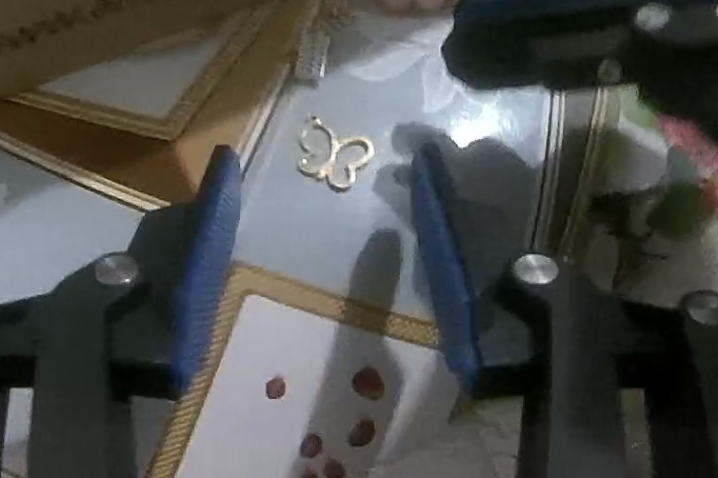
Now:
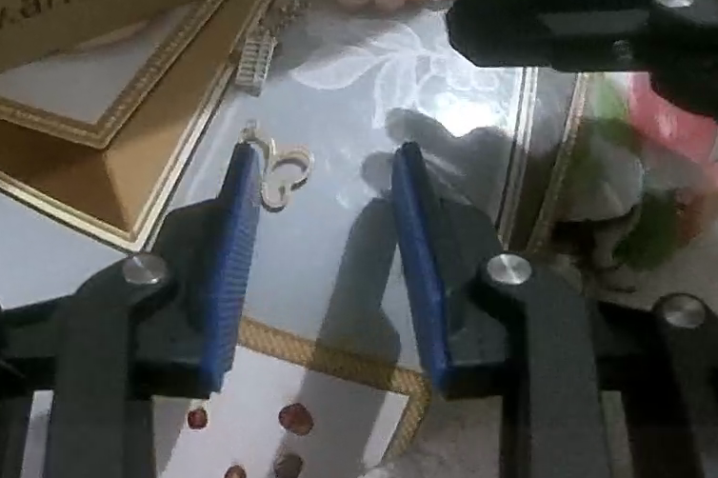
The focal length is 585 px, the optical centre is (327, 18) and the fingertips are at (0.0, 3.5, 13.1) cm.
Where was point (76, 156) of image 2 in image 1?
[147, 148]
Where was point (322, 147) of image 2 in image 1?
[379, 132]
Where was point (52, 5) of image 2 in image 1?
[121, 7]
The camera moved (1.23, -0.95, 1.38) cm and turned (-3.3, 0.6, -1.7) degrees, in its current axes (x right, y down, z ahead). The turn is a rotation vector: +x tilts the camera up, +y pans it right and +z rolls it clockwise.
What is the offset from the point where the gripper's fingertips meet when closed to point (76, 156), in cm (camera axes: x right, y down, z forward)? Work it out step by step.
In image 1: (147, 148)
Lens distortion: too large to triangulate
Depth by eye ≈ 12.8 cm
Right of the camera ≈ -6.0 cm
Down from the camera ≈ 3.3 cm
From the fingertips = (right, down, depth) − fingertips = (-6.0, 3.3, 12.8) − (0.0, 3.5, 13.1) = (-6.0, -0.2, -0.3) cm
Between the fingers? no
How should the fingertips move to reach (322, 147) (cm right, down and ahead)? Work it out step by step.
In image 1: (379, 132)
Lens distortion: small
Without the rotation = (379, 132) rotated by (3.3, -0.6, 1.7) degrees = (369, 99)
Shift in y = 99 − 147 = -48 px
Pixels from centre = 99 − 18 = 81 px
Depth = (focal length × move down − pixels from centre × move ahead) ÷ shift = (585 × (-0.95) − 81 × 1.38) ÷ (-48) = (-555.75 − 111.78) ÷ (-48) = -667.53 ÷ (-48) = 13.9 cm
Right of the camera = (x − centre x) × depth ÷ focal length = (322 − 327) × 13.9 ÷ 585 = -0.1 cm
Down from the camera = (y − centre y) × depth ÷ focal length = (147 − 18) × 13.9 ÷ 585 = 3.1 cm
From the fingertips = (right, down, depth) − fingertips = (-0.1, 3.1, 13.9) − (0.0, 3.5, 13.1) = (-0.1, -0.4, 0.8) cm
Between the fingers? maybe
